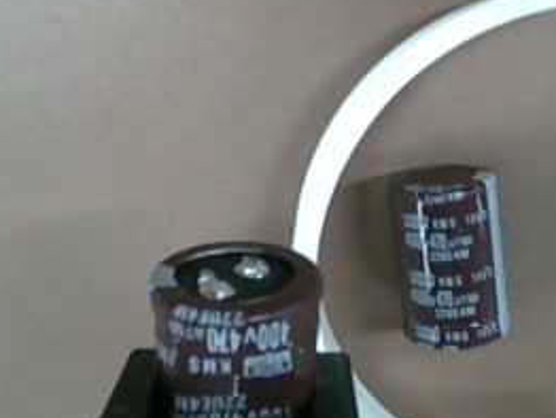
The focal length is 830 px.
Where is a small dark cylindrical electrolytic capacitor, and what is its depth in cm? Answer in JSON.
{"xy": [444, 204], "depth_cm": 21.9}
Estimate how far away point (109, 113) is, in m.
0.249
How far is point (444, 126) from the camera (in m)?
0.245
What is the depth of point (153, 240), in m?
0.255
